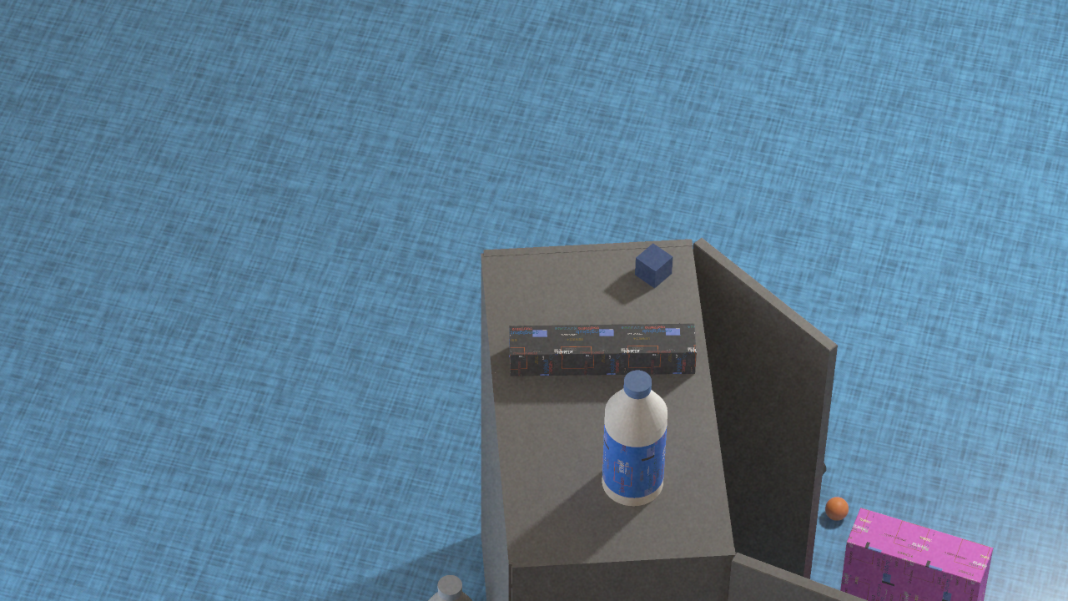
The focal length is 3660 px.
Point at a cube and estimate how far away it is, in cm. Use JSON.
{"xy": [653, 265], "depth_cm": 428.0}
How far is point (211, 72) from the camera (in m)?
5.286
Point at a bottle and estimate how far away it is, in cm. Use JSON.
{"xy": [634, 442], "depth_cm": 400.6}
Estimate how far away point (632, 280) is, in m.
4.305
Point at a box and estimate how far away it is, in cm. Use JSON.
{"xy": [602, 349], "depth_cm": 418.8}
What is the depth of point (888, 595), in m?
4.528
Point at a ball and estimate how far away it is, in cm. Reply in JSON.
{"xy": [837, 508], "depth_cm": 476.1}
